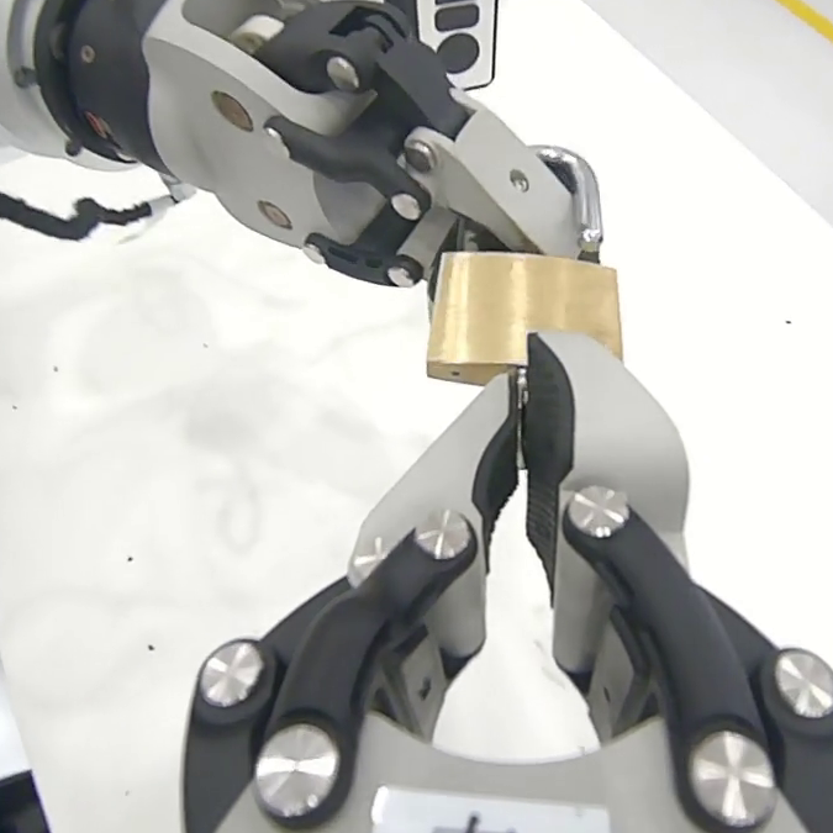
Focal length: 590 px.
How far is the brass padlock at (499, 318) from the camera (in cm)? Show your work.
True span ≈ 4.4 cm
Edge pixels: (432, 318), (618, 318)
Span in the image = 618 - 432 = 186 px
Distance = focal length * true span / span in the image = 590 * 4.4 / 186 = 14.0 cm
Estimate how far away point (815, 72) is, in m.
1.93
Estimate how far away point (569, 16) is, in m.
0.56
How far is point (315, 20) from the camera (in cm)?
13.7
